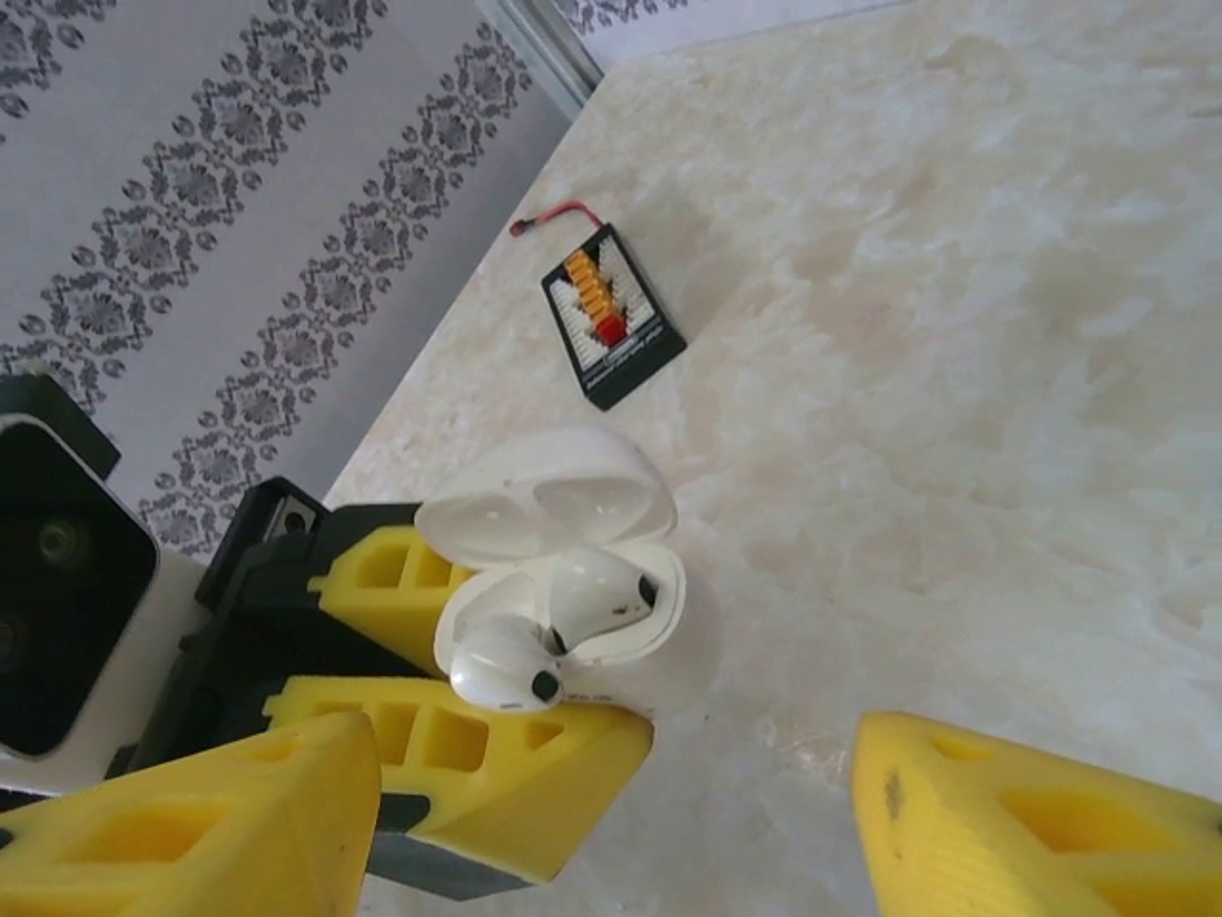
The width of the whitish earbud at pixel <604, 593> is 1.5 centimetres.
